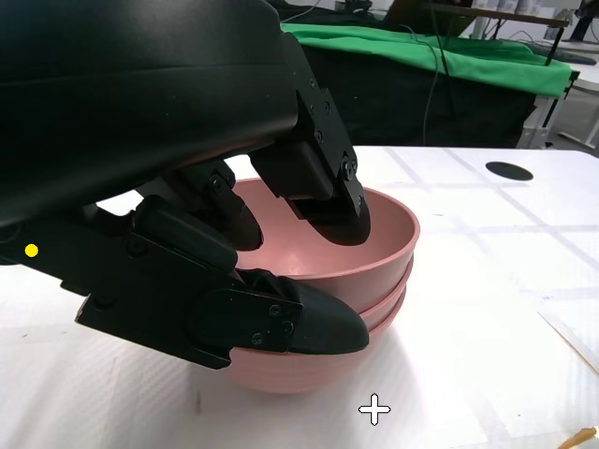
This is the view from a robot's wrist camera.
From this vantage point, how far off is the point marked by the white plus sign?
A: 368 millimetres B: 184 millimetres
B: 184 millimetres
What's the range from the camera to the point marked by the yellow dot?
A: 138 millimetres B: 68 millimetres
B: 68 millimetres
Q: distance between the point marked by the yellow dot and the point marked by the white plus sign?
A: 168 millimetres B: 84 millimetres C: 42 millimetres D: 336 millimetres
A: 168 millimetres
